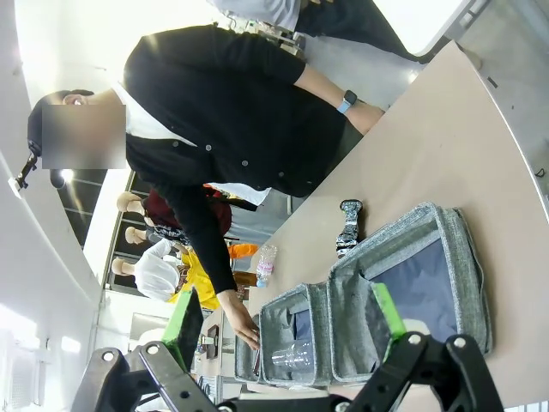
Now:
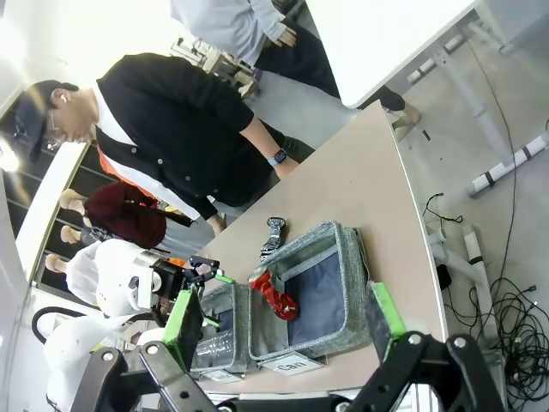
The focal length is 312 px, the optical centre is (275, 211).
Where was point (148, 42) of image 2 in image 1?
hidden
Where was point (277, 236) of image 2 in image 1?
[354, 223]
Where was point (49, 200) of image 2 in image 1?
[111, 203]
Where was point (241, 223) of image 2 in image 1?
[309, 208]
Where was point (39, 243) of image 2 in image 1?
[108, 246]
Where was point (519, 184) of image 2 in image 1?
out of view
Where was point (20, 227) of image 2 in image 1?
[86, 234]
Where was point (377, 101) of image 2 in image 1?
[451, 43]
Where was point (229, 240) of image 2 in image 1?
[298, 229]
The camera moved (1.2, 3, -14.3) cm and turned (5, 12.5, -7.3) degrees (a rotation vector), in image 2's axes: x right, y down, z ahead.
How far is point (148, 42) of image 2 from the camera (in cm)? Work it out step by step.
In image 1: hidden, so can't triangulate
Depth by eye ~ 474.2 cm
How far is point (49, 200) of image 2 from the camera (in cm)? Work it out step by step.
In image 1: (111, 203)
Lens distortion: too large to triangulate
Depth by eye ~ 555.5 cm
